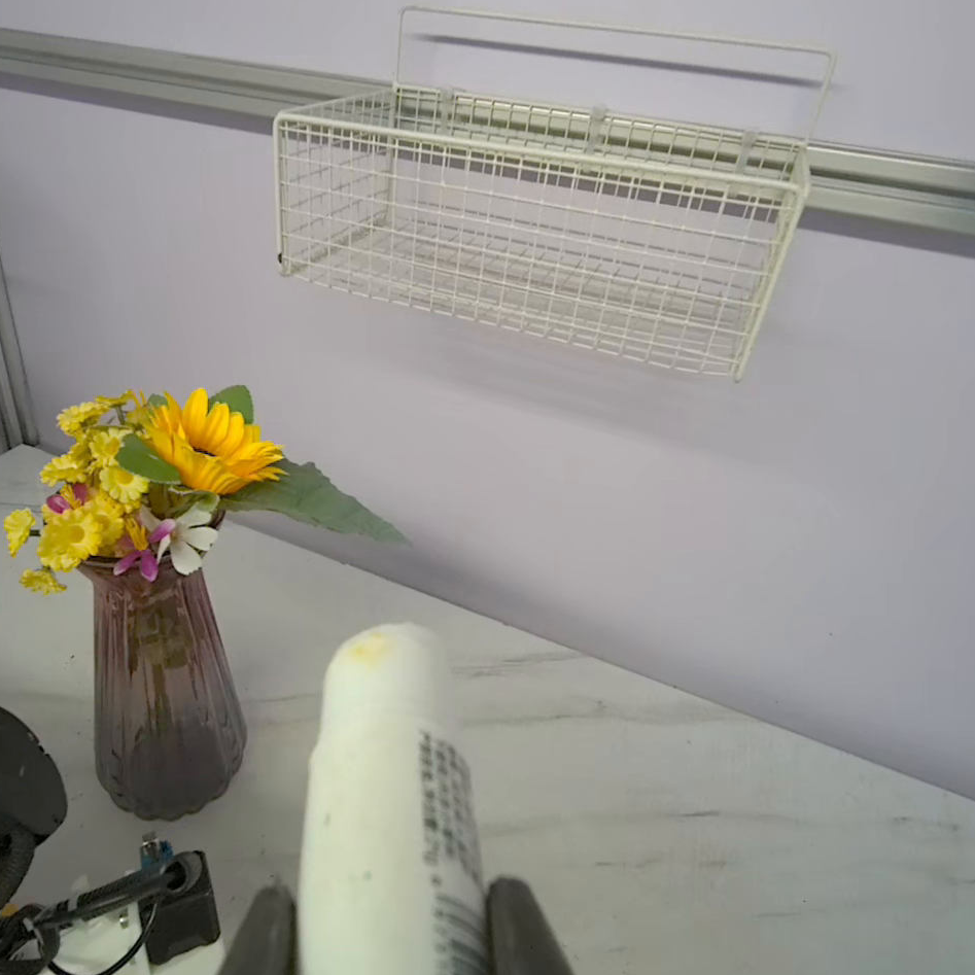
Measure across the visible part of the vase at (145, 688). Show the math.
Actual span ≈ 8.7 cm
Edge pixels: (93, 692), (234, 682)
Apparent span = √((234 - 93)² + (692 - 682)²) = 141 px
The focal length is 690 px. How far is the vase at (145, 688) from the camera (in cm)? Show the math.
Depth = focal length · actual span / apparent span = 690 · 8.7 / 141 = 42.6 cm
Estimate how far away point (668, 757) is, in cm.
54.9
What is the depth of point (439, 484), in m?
0.648
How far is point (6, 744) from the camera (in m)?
0.266
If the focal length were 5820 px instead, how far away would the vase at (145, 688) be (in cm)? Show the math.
Depth = focal length · actual span / apparent span = 5820 · 8.7 / 141 = 359.1 cm
